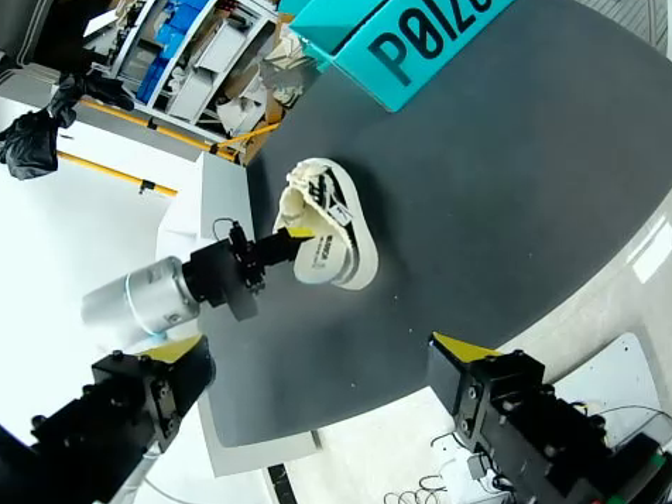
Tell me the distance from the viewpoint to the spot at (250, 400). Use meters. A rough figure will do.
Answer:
0.57 meters
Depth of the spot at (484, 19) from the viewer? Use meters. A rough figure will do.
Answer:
0.33 meters
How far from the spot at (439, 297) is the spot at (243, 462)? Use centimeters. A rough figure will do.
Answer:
121 centimeters
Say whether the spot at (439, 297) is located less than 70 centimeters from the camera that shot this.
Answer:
Yes
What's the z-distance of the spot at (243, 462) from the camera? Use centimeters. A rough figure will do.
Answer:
101 centimeters
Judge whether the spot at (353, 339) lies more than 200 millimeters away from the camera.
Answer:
Yes
